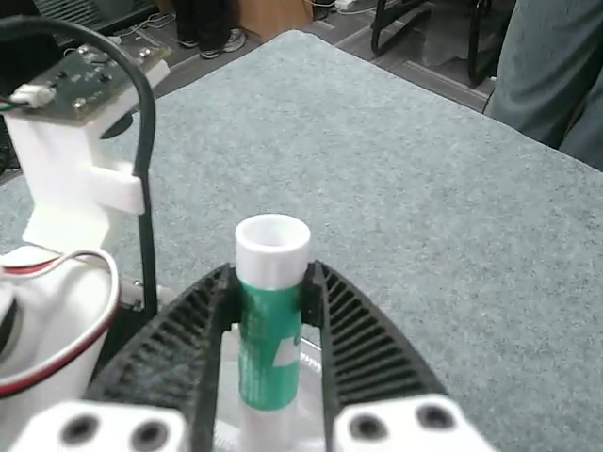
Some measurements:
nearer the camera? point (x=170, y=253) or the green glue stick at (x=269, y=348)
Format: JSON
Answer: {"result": "green glue stick at (x=269, y=348)"}
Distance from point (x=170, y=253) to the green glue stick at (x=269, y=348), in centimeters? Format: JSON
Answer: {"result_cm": 31.3}
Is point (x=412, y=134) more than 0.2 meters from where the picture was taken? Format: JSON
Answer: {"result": true}
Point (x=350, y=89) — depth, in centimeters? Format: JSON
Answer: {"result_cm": 55.5}
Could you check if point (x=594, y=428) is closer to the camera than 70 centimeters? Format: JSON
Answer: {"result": true}
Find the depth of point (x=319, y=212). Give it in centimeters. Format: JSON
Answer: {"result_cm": 43.4}
